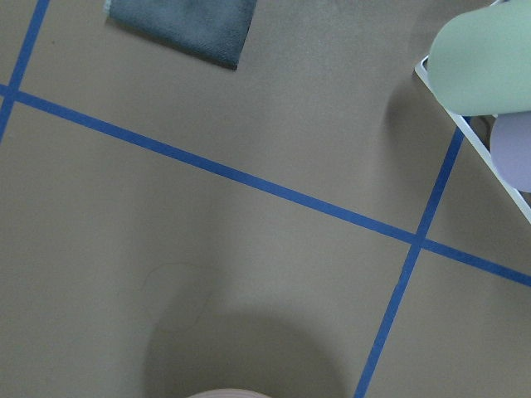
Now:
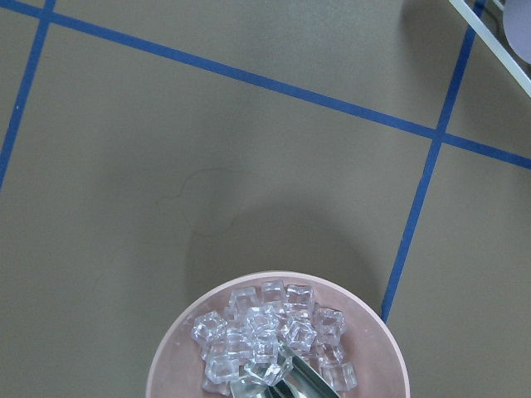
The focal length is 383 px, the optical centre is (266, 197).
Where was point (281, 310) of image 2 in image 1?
out of view
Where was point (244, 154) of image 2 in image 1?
[212, 250]
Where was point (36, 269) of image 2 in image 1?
out of view
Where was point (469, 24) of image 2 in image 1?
[457, 126]
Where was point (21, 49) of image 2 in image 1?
out of view
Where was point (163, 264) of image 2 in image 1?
[121, 359]
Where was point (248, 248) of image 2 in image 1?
[212, 347]
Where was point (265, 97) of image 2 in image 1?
[238, 191]
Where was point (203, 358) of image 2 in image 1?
out of view
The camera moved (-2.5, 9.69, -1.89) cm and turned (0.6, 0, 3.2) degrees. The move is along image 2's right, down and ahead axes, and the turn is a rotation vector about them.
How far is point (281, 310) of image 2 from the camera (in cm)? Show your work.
In image 1: out of view, so can't triangulate
Depth by eye ≈ 34.3 cm
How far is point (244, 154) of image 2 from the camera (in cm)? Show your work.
In image 1: (212, 250)
Lens distortion: small
Without the rotation = (212, 250) rotated by (-0.6, 0, -3.2) degrees = (215, 257)
Parallax in y = 257 − 154 = 103 px
Pixels from centre = 257 − 197 = 60 px
Depth = (focal length × move down − pixels from centre × move ahead) / parallax = (383 × 9.69 − 60 × (-1.89)) / 103 = (3711.27 − (-113.4)) / 103 = 3824.67 / 103 = 37.1 cm
